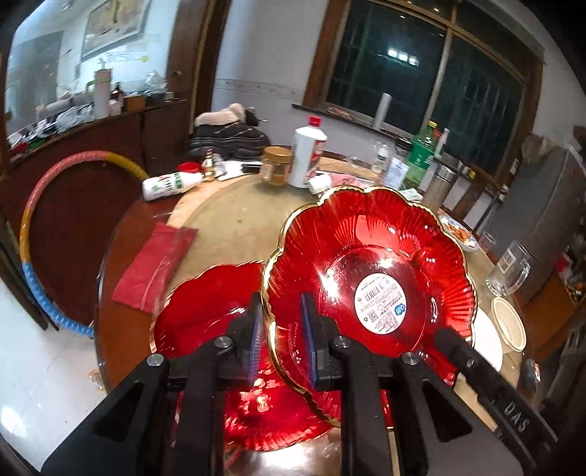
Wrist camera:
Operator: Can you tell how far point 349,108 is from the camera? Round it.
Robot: 1.52 m
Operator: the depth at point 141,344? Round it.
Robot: 0.22 m
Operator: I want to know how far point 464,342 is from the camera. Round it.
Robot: 0.10 m
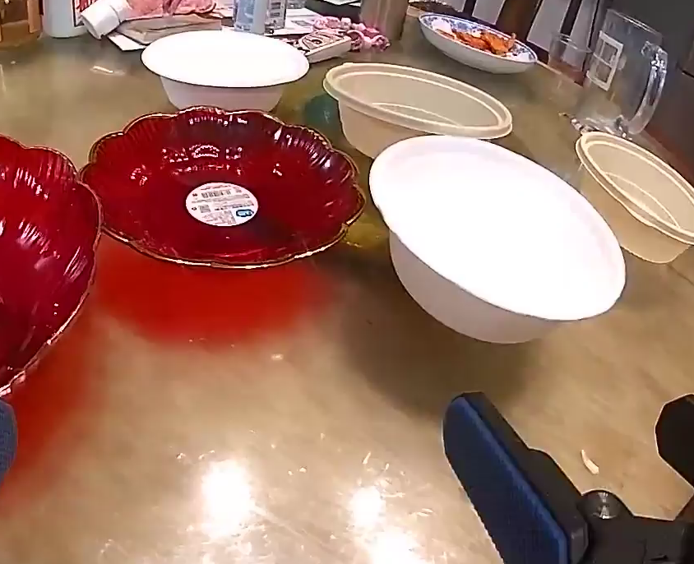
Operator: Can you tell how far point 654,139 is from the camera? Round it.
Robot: 0.68 m
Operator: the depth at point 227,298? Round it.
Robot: 0.29 m
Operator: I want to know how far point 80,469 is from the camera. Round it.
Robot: 0.19 m
